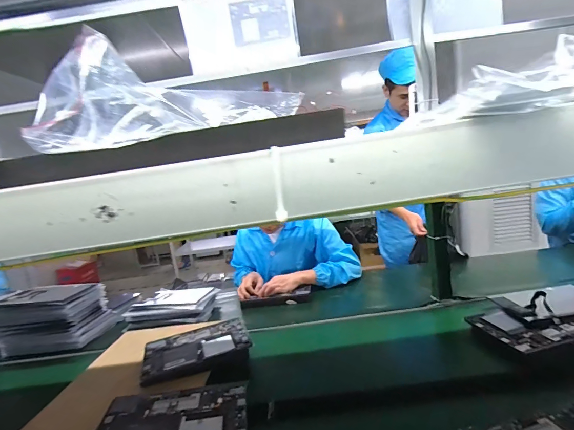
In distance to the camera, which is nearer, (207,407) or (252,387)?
(207,407)

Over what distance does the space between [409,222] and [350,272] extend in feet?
1.275

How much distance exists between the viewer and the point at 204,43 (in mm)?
842

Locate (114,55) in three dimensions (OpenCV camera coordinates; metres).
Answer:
(-0.146, -0.136, 0.261)

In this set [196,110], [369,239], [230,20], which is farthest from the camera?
[369,239]

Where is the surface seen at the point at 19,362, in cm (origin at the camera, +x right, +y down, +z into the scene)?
(-85.5, 47.3, 98.6)

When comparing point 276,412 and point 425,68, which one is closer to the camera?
point 276,412

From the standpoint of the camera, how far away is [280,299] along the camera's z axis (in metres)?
1.075

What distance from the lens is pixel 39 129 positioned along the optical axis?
29.5cm

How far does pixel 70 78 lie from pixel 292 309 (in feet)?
3.051

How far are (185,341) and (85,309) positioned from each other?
1.417ft

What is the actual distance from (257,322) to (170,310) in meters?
0.287

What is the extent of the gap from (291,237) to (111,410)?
81.4cm

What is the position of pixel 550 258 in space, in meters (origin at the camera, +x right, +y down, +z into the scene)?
(1.174, 0.193, 1.375)

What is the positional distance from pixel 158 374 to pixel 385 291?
77.9 cm

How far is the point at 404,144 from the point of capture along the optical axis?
209 millimetres

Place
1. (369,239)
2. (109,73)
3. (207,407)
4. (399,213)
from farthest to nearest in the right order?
(369,239) > (399,213) > (207,407) > (109,73)

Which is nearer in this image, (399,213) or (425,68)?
(425,68)

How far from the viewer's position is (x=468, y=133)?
0.211 m

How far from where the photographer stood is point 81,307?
97.9 centimetres

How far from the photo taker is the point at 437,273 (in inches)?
34.82

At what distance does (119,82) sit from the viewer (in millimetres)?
266

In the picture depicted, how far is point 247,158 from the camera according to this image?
0.209m
